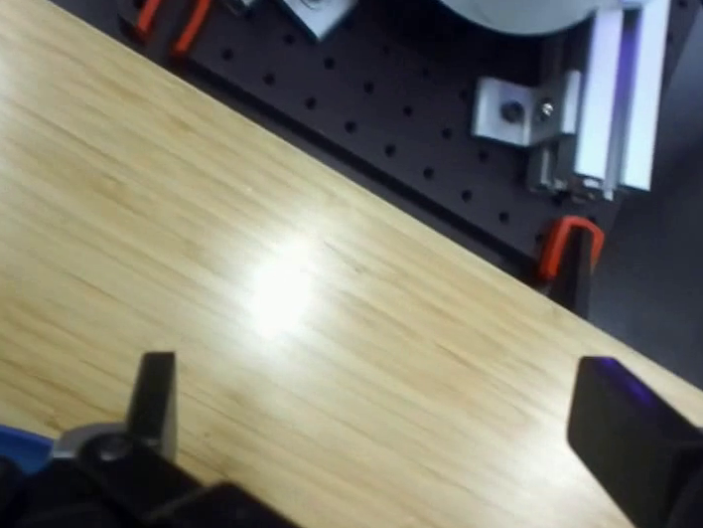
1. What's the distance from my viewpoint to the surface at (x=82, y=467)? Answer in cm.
Roughly 11 centimeters.
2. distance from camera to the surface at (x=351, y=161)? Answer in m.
About 0.39 meters from the camera.
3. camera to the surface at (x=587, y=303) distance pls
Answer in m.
It's 0.43 meters away.
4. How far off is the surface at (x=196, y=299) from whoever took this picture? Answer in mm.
That's 273 millimeters.
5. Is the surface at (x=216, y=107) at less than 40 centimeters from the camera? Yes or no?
Yes.
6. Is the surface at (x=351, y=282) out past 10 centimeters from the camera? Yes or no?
Yes.
